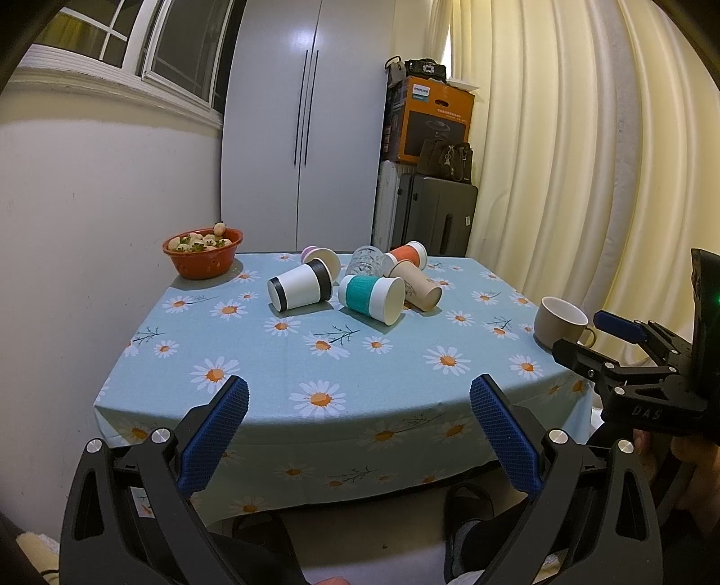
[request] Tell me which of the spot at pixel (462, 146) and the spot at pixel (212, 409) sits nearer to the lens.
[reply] The nearer one is the spot at pixel (212, 409).
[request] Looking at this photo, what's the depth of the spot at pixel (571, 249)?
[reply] I'd say 83.6 centimetres.
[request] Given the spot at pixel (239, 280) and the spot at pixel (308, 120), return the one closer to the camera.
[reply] It's the spot at pixel (239, 280).
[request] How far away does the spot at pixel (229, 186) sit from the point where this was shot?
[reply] The depth is 148.3 centimetres.
